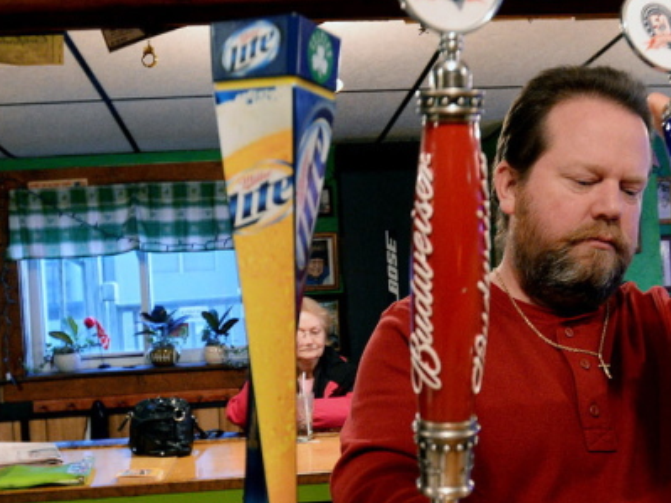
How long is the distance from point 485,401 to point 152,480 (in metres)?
1.47

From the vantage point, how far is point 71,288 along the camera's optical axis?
610cm

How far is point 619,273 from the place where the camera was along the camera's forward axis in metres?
1.30

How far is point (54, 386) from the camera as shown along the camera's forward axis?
5.71 meters

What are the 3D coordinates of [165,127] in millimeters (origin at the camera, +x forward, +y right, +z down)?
(5256, -1039, -748)

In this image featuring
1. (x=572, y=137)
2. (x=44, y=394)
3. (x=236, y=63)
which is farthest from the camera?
(x=44, y=394)

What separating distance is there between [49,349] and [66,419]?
533 mm

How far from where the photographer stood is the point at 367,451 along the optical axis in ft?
3.57

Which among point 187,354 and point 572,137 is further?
point 187,354

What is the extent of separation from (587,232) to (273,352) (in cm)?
88

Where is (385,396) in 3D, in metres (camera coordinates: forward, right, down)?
(1.14, 0.07, 0.20)

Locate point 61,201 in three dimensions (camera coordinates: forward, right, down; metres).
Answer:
(5.86, -1.88, -0.33)

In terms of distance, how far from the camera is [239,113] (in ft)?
1.32

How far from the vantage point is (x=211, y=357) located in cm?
584

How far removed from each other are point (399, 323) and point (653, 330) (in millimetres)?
449

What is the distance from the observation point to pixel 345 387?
14.2ft

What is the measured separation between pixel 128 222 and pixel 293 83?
5704 millimetres

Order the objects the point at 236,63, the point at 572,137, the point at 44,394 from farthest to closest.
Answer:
the point at 44,394
the point at 572,137
the point at 236,63

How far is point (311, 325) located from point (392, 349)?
2.68 m

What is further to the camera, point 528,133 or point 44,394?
point 44,394

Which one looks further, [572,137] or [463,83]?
[572,137]

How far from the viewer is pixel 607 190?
3.74 ft

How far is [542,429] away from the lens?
1.23 m
